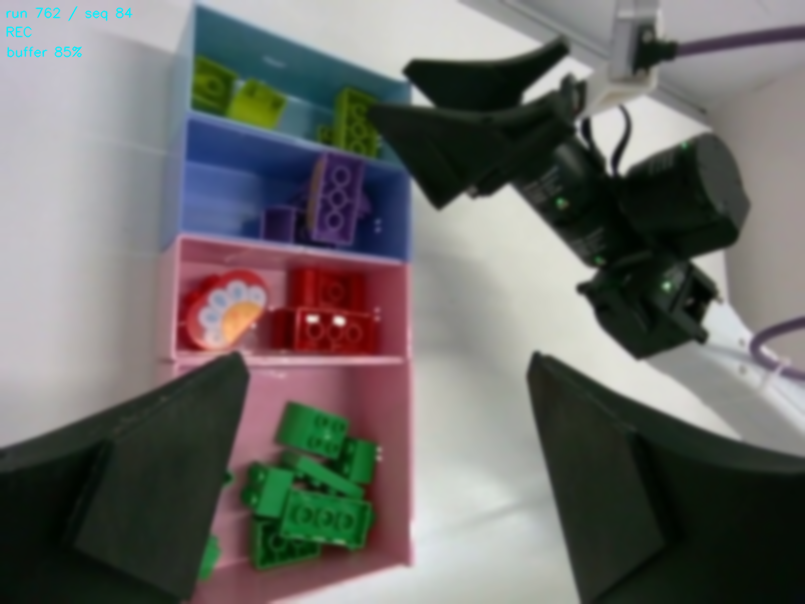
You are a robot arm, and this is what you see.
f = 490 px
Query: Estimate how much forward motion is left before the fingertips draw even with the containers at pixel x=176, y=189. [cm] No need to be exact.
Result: about 17 centimeters
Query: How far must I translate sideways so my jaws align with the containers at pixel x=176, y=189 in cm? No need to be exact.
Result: left 13 centimeters
